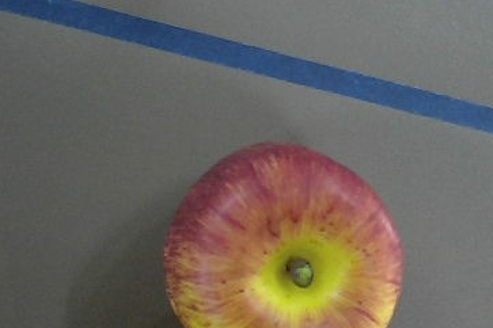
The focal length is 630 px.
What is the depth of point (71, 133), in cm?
22.3
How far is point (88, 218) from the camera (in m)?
0.223
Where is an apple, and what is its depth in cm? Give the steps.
Pixel: (284, 251)
Edges: (163, 257), (402, 261)
Span in pixels = sqrt((402 - 163)^2 + (261 - 257)^2) = 239 px
Actual span: about 7.0 cm
Depth = focal length * actual span / span in pixels = 630 * 7.0 / 239 = 18.5 cm
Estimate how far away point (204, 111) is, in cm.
23.0
